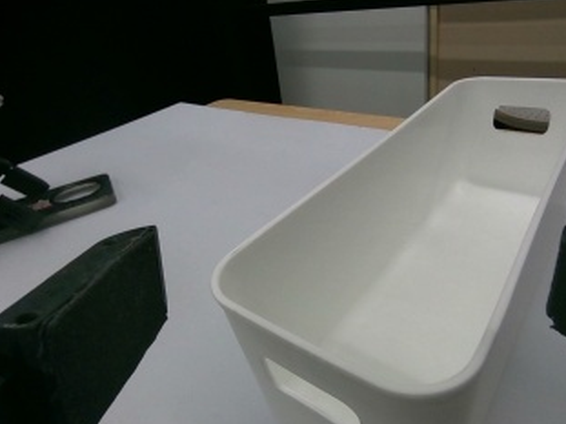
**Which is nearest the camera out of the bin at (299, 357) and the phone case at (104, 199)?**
The bin.

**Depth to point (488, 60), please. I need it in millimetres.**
1324 mm.

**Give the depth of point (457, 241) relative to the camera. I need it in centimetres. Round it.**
28 cm.

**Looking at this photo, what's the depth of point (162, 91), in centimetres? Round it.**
135 cm.

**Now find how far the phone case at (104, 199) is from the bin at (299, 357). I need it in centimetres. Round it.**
37 cm.

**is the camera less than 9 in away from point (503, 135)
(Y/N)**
N.

